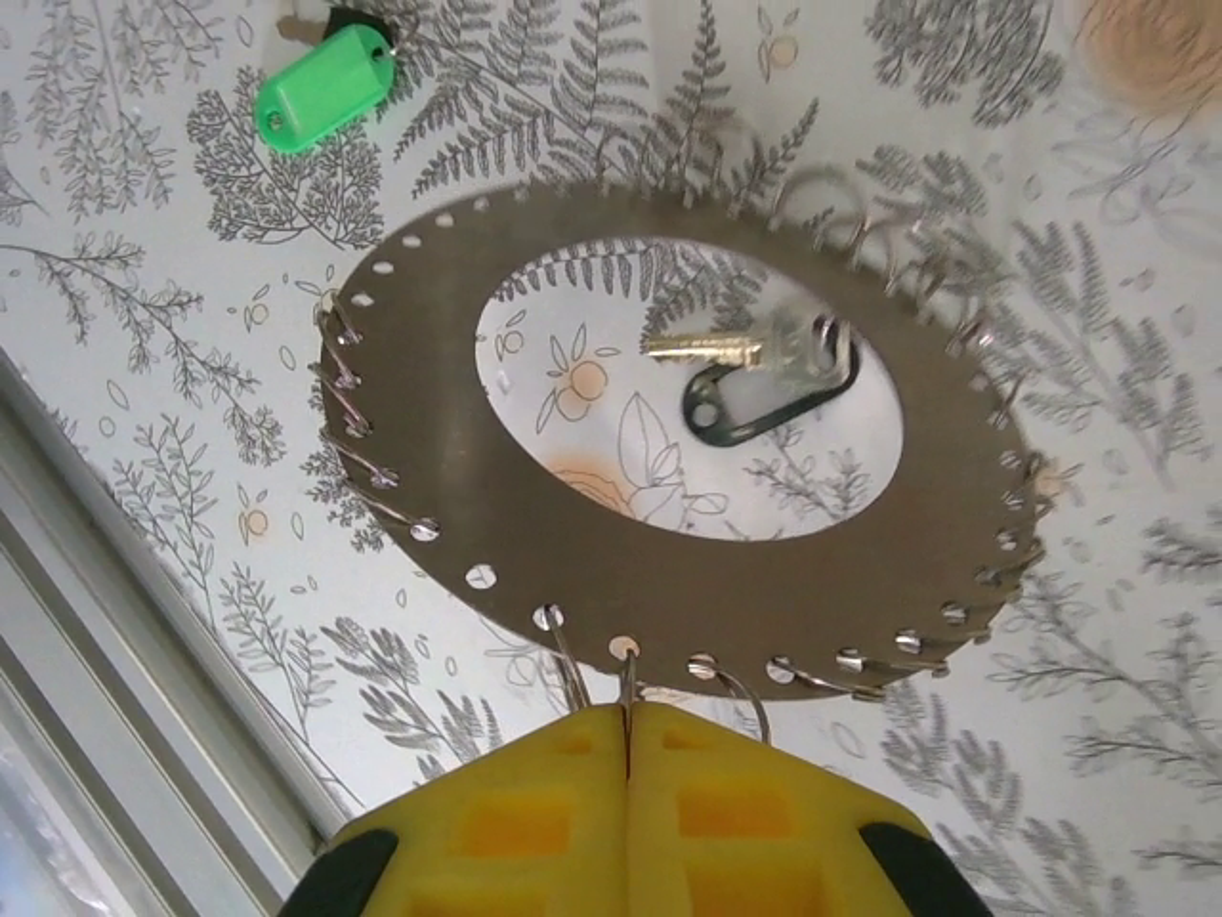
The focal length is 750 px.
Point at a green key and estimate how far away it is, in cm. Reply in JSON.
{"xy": [346, 75], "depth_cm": 21.0}
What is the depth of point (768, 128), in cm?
19.5
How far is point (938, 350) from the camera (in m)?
0.186
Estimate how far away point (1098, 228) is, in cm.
18.0
